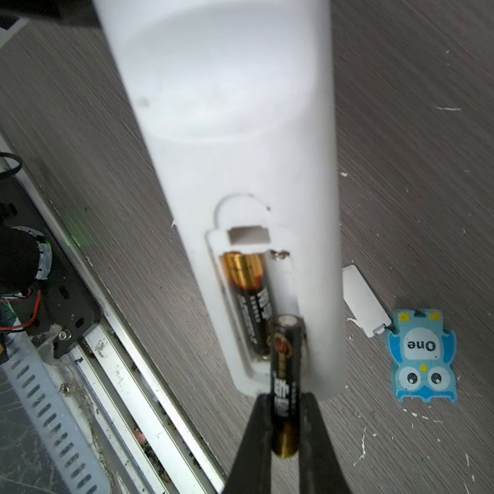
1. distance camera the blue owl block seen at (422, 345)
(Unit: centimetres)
23.1 centimetres.
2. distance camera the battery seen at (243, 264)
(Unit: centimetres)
8.2 centimetres.
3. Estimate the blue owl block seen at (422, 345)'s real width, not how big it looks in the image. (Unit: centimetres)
5.1 centimetres.
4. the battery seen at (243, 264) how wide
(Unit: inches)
0.4 inches.
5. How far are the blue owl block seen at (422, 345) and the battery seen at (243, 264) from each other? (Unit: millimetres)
209 millimetres.
